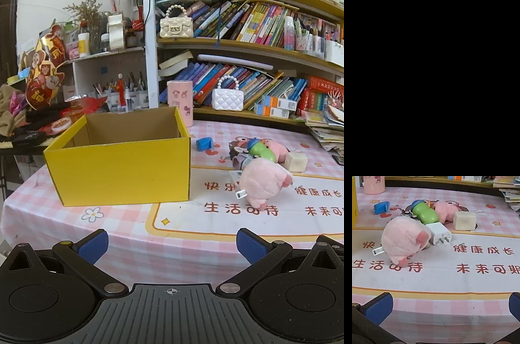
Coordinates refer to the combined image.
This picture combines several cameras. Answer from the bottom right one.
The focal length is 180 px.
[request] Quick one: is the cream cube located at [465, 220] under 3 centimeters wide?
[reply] No.
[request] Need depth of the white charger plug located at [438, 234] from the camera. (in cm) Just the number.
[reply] 37.3
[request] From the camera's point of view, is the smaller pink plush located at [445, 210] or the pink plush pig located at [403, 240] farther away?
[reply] smaller pink plush
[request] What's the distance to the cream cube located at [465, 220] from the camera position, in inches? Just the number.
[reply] 17.1
